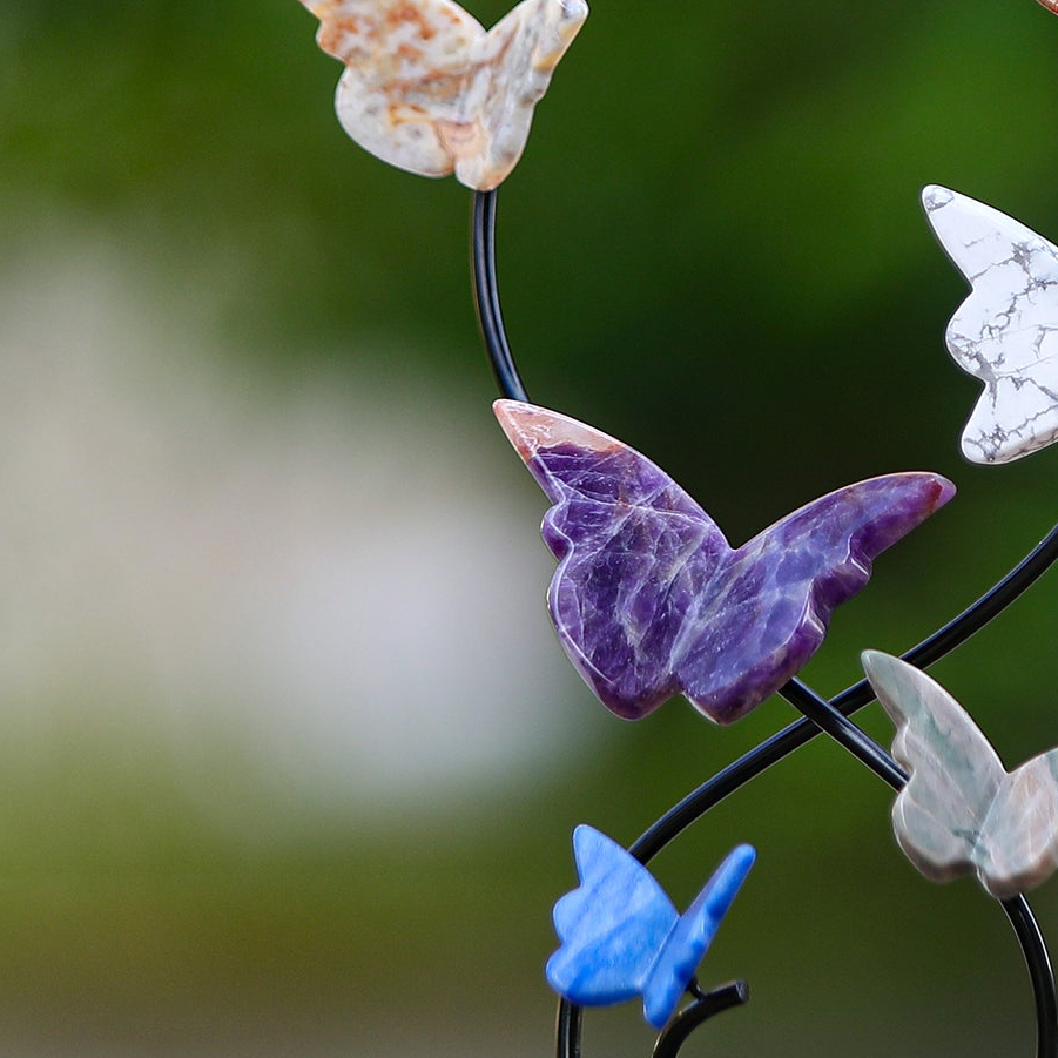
camera depth of the butterfly wing at (617, 554): 16.4 inches
d(the butterfly wing at (617, 554), the crystal butterfly sculpture at (688, 575)): 0.4 inches
camera-to-crystal butterfly sculpture at (688, 575) distance: 16.3 inches
point (592, 514) ↔ point (384, 123) distance: 2.4 inches
point (384, 123) depth: 17.3 inches
point (592, 514) z distance from camera: 16.5 inches
point (640, 533) distance to camera: 16.4 inches
